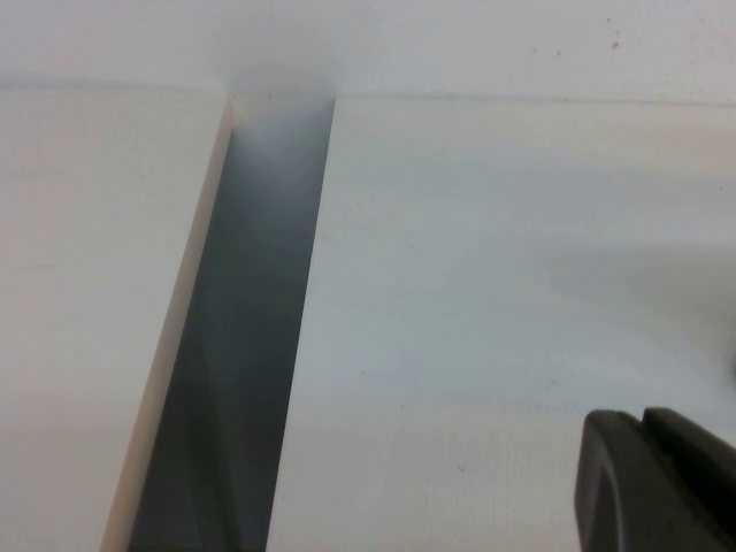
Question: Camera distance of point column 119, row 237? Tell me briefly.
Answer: Looks like 42.1 cm.

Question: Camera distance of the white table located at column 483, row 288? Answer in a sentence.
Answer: The depth is 38.7 cm.

